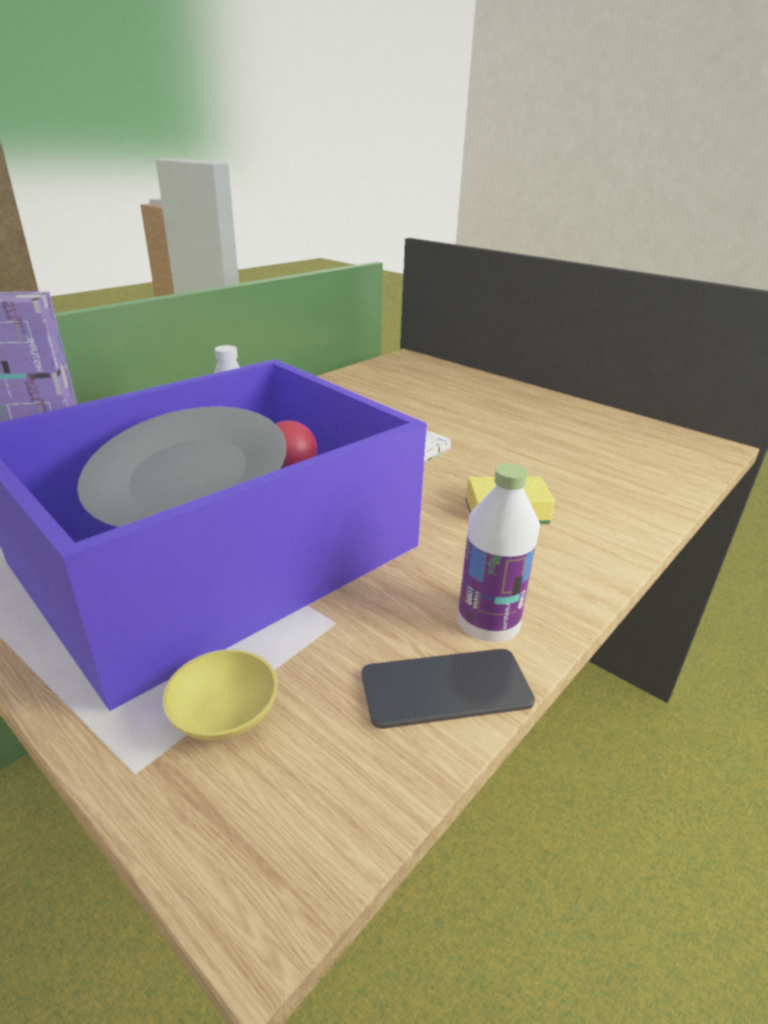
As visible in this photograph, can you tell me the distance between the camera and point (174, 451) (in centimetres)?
71.2

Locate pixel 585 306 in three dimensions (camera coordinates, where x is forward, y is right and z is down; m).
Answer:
(1.188, 0.391, -0.399)

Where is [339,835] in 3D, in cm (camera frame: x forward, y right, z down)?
(46.0, -3.3, 24.3)

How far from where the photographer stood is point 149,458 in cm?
70.5

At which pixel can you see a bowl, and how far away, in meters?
[220,694], 0.565 meters

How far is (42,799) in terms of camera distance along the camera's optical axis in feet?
3.809

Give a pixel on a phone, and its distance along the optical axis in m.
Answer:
[445,688], 0.575 m

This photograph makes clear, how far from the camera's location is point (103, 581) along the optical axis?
0.493 meters

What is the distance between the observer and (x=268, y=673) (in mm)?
566

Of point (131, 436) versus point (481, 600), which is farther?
point (131, 436)

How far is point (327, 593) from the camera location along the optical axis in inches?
27.49

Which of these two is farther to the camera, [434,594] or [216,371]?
[216,371]

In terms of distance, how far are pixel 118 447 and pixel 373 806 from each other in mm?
483

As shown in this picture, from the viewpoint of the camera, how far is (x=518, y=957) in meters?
0.959

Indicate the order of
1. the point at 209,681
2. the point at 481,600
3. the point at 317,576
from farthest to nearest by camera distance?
the point at 317,576 → the point at 481,600 → the point at 209,681

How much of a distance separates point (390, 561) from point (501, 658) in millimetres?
203

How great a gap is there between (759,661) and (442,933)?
1050 mm

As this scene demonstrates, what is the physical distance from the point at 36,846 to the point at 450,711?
954mm

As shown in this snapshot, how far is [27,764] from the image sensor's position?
1.224 m
